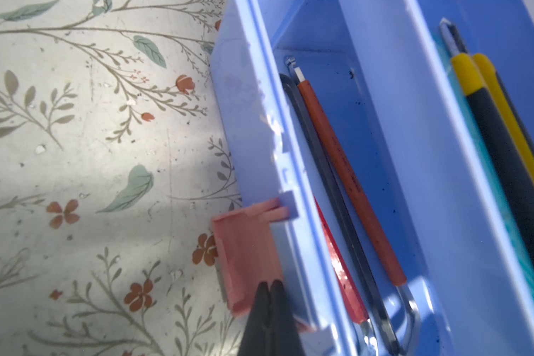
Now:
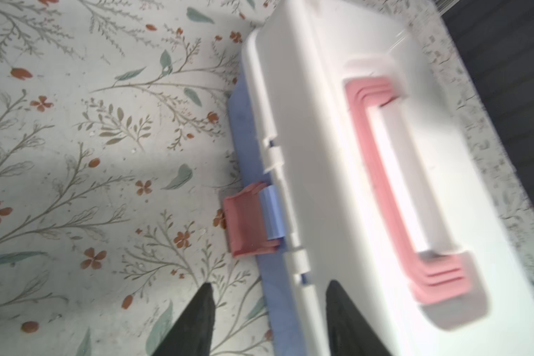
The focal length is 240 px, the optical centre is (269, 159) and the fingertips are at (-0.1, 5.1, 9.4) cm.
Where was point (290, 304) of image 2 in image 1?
out of view
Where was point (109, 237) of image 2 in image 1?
out of view
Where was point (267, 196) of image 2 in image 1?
[290, 239]
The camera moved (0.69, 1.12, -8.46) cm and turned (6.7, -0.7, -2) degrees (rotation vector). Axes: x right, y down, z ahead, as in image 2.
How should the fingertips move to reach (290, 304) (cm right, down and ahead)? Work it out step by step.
Match in image 1: out of view, so can't triangulate
Depth by eye ≈ 16.8 cm
Right of the camera ≈ 1.5 cm
Down from the camera ≈ 9.5 cm
From the fingertips = (right, down, depth) − fingertips = (1.5, 9.5, 16.8) − (-0.1, 5.1, 9.4) = (1.6, 4.4, 7.4) cm
Between the fingers? no
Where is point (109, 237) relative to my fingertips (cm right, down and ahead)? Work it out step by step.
Match in image 1: out of view, so can't triangulate
Depth by eye ≈ 17.1 cm
Right of the camera ≈ -11.4 cm
Down from the camera ≈ 5.3 cm
From the fingertips = (right, down, depth) − fingertips = (-11.4, 5.3, 17.1) − (-0.1, 5.1, 9.4) = (-11.3, 0.2, 7.7) cm
Between the fingers? no
